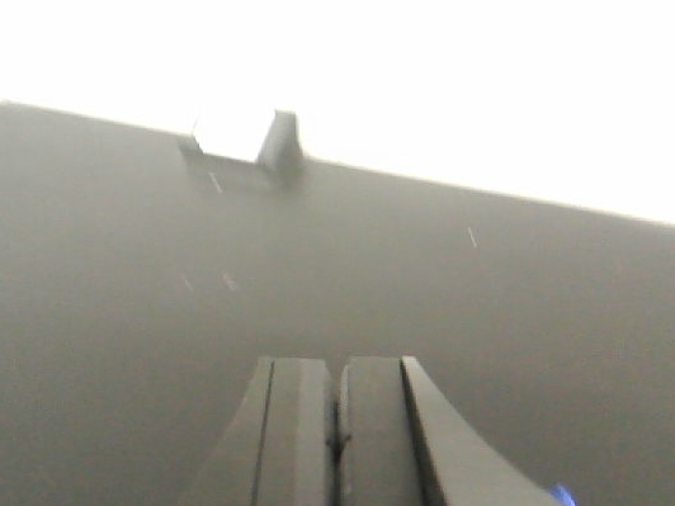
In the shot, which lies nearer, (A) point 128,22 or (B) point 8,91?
(A) point 128,22

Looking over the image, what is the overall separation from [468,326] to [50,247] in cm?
49.8

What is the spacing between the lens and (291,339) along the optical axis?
0.618 meters

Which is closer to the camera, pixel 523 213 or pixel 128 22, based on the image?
pixel 523 213

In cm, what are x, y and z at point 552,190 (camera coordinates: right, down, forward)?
(27.9, -8.1, 81.5)

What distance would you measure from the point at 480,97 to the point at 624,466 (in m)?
0.462

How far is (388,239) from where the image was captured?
777mm

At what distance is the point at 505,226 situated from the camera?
80.5cm

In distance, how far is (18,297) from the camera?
26.51 inches

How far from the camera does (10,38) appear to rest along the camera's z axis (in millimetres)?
1007

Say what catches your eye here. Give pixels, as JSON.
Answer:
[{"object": "blue cloth", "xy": [563, 501]}]

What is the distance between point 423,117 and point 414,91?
36 millimetres

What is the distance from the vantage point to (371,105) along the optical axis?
843 millimetres

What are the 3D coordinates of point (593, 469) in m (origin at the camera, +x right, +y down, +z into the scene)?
(0.198, 0.168, 0.494)

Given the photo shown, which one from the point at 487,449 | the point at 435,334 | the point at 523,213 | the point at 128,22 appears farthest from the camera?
the point at 128,22

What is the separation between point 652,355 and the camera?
60.3 centimetres

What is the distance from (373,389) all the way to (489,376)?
50.1 centimetres

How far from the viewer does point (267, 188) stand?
2.866ft
